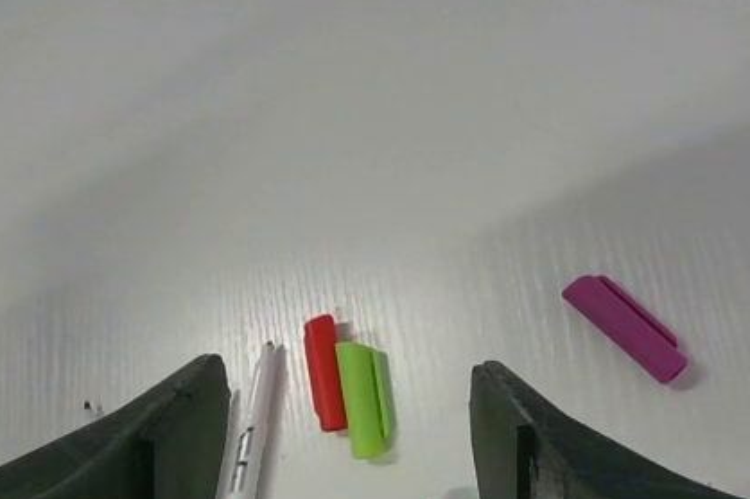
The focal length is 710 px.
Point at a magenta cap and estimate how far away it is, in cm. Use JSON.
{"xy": [600, 298], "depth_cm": 22.1}
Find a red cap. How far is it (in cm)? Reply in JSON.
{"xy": [320, 338], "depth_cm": 26.0}
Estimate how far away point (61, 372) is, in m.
0.32
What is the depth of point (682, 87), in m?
0.23
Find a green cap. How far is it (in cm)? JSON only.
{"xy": [359, 365], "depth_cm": 25.2}
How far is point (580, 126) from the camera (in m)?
0.25
